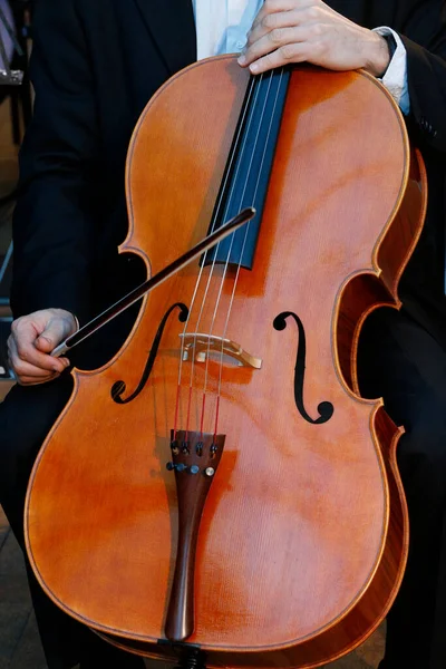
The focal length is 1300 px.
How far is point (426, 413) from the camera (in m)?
1.639
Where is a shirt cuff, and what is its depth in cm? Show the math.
Pixel: (397, 71)
Opposite edges: (389, 28), (405, 115)
Size in pixels = √((405 - 389)² + (115 - 28)²) = 88 px
Physical size ≈ 11.7 cm
Depth = focal length × physical size / size in pixels = 1300 × 11.7 / 88 = 172.8 cm
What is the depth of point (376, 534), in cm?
140.7
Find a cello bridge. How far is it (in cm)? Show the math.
Pixel: (216, 349)
Opposite edges: (183, 341), (261, 360)
Size in pixels = √((261 - 183)² + (360 - 341)²) = 80 px
Physical size ≈ 9.4 cm
Depth = focal length × physical size / size in pixels = 1300 × 9.4 / 80 = 152.8 cm
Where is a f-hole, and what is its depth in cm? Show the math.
Pixel: (301, 371)
Opposite edges: (284, 311), (318, 424)
Size in pixels = √((318 - 284)² + (424 - 311)²) = 118 px
Physical size ≈ 13.4 cm
Depth = focal length × physical size / size in pixels = 1300 × 13.4 / 118 = 147.6 cm
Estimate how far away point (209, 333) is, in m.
1.548
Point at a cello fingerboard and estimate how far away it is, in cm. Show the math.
Pixel: (249, 166)
Opposite edges: (229, 262), (273, 70)
Size in pixels = √((273 - 229)² + (262 - 70)²) = 197 px
Physical size ≈ 24.9 cm
Depth = focal length × physical size / size in pixels = 1300 × 24.9 / 197 = 164.3 cm
